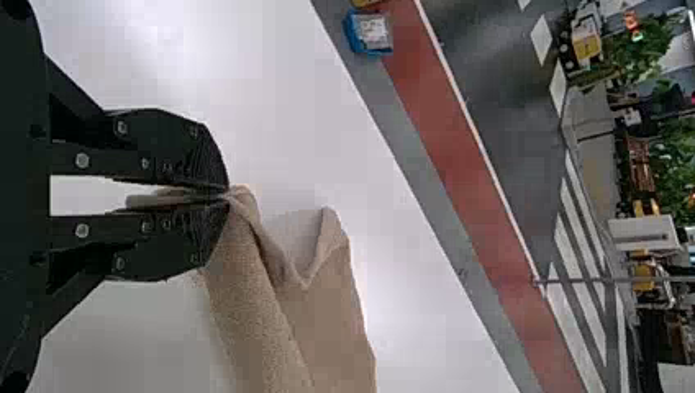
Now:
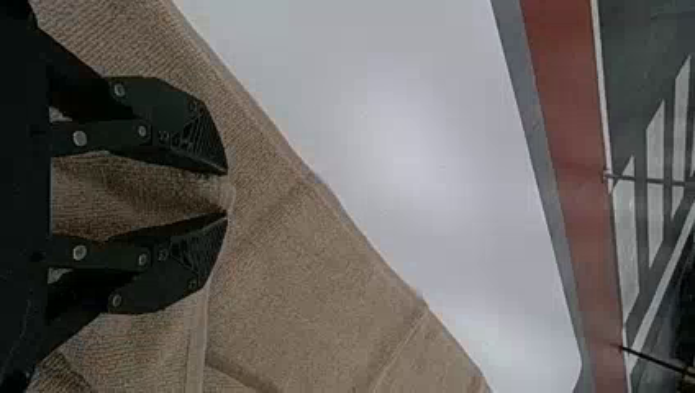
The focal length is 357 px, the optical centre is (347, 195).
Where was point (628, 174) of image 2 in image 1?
[553, 278]
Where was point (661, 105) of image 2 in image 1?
[558, 217]
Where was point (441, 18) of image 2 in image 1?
[393, 219]
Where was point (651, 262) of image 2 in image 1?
[605, 360]
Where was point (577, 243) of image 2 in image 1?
[533, 351]
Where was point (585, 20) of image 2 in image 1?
[480, 163]
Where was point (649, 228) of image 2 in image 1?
[590, 324]
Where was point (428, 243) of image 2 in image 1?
[413, 365]
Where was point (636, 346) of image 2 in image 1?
out of view
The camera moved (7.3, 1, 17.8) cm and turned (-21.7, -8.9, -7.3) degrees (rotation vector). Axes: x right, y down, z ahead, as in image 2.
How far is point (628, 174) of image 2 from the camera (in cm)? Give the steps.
Match in image 1: (553, 278)
Lens distortion: small
With the camera's turn undone = (553, 278) rotated by (21.7, 8.9, 7.3) degrees = (622, 174)
Parallax in x = 622 - 628 = -6 px, too small to triangulate
Estimated depth ≈ 339.3 cm
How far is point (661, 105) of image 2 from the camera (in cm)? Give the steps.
Match in image 1: (558, 217)
Lens distortion: small
With the camera's turn undone = (558, 217) rotated by (21.7, 8.9, 7.3) degrees = (655, 108)
Parallax in x = 655 - 661 = -6 px, too small to triangulate
Estimated depth ≈ 369.1 cm
